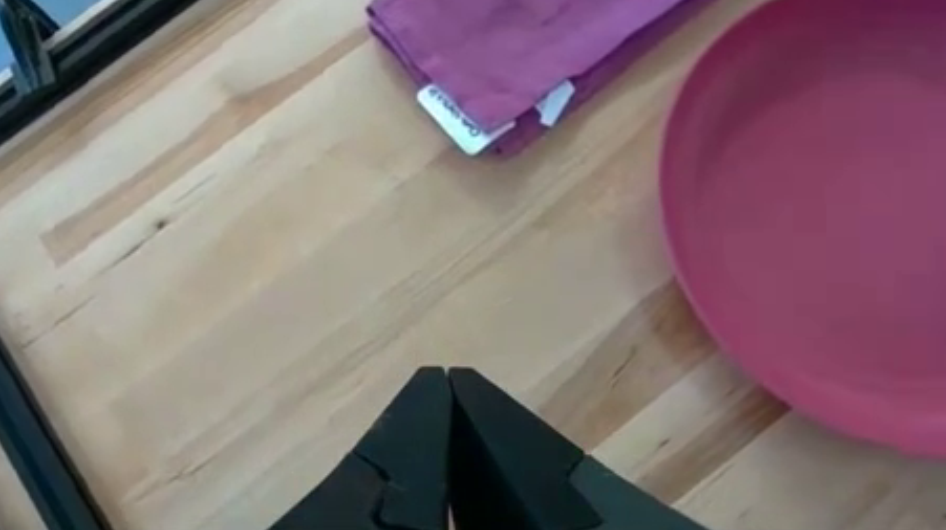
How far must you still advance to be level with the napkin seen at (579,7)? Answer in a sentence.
Only counting the approach direction, the napkin seen at (579,7) is forward of the fingertip plane by 333 millimetres.
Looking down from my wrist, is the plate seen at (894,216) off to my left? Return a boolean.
False
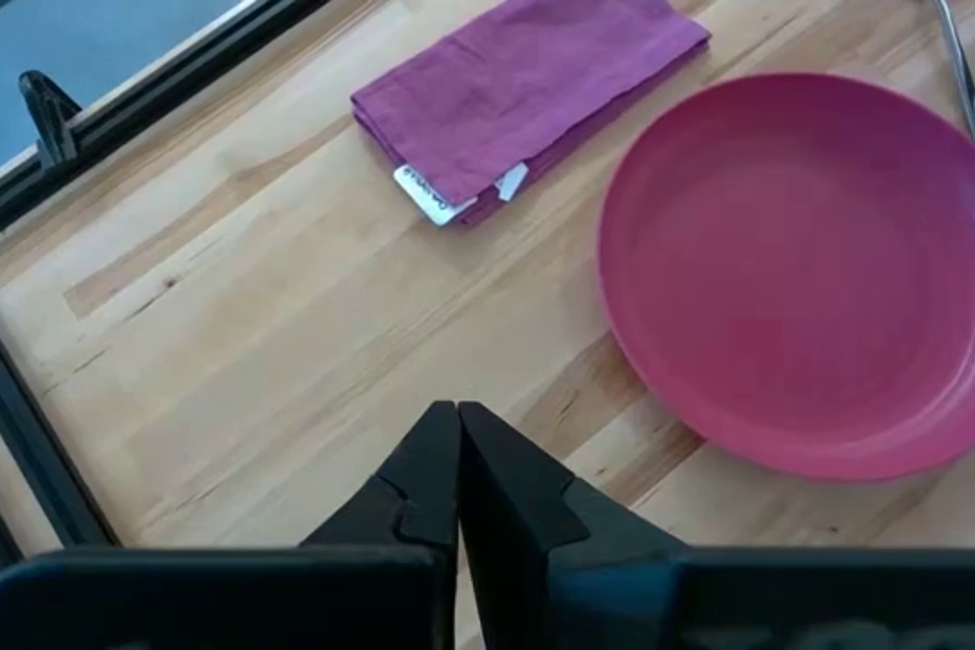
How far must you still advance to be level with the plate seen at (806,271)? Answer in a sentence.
Only counting the approach direction, the plate seen at (806,271) is forward of the fingertip plane by 261 millimetres.
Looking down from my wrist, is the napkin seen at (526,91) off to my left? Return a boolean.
False
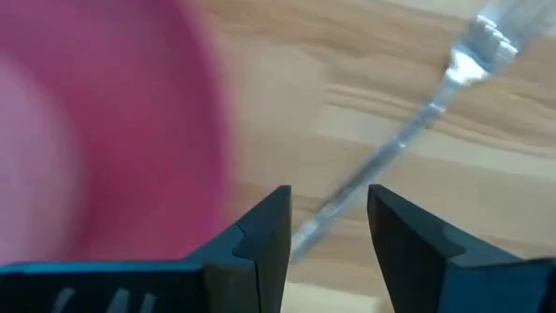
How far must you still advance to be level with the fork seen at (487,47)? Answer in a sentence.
Only counting the approach direction, the fork seen at (487,47) is forward of the fingertip plane by 79 millimetres.
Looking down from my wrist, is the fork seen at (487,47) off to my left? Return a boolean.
False
